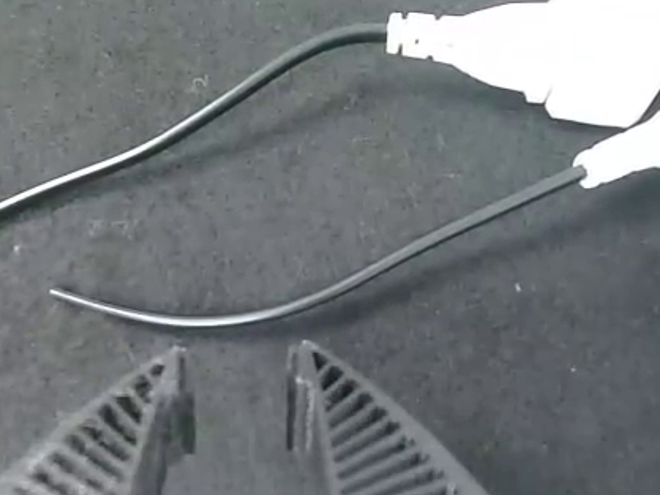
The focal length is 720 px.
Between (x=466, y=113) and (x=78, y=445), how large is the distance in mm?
123

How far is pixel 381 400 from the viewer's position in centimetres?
11.4

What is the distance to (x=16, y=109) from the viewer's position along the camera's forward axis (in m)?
0.192

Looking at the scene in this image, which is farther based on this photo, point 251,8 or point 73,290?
point 251,8

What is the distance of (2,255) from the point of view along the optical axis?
0.586ft

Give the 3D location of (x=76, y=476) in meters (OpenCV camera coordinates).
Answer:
(-0.034, 0.031, 0.093)

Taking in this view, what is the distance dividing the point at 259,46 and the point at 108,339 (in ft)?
0.281

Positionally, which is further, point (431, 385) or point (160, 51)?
point (160, 51)

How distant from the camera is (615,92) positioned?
0.166 metres

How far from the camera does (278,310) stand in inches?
6.51

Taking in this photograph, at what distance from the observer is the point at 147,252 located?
0.175m

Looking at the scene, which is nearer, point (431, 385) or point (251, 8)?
point (431, 385)

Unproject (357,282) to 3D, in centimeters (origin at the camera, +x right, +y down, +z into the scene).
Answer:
(0.6, 0.8, 16.4)

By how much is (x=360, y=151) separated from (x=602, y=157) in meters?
0.054

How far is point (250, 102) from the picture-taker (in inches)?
7.36

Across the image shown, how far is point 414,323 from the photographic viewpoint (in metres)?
0.165

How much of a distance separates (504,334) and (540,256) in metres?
0.020

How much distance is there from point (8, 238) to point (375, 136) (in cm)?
9.7

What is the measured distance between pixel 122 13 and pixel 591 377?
15.2 centimetres

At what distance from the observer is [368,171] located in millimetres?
178

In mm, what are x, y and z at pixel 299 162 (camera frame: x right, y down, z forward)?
(-8, -21, 180)
